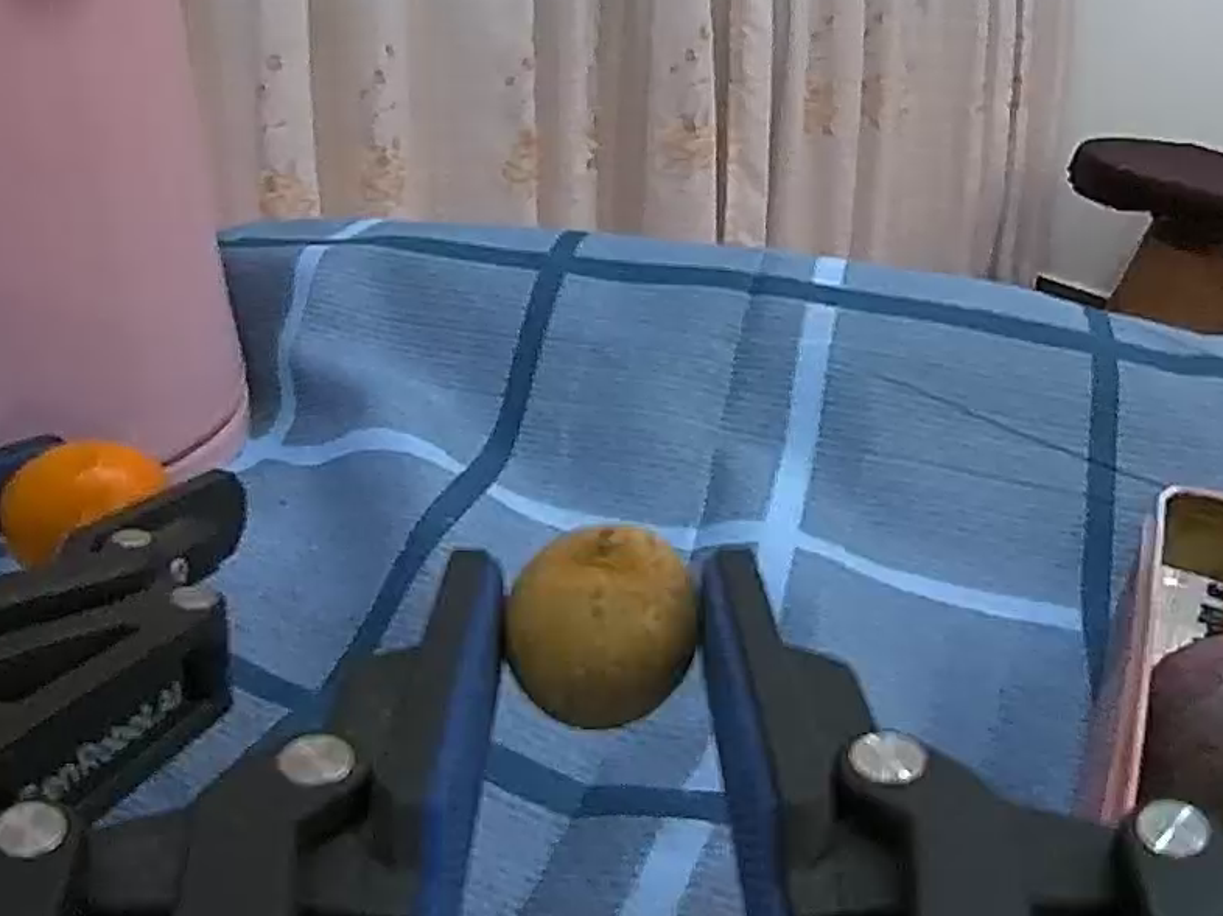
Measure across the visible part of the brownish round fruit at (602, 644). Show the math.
Actual size ≈ 2.6 cm
Endpoints: (596, 524), (607, 729)
Size in the image = √((607 - 596)² + (729 - 524)²) = 205 px
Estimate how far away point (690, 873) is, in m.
0.175
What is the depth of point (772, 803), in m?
0.073
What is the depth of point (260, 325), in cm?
38.4
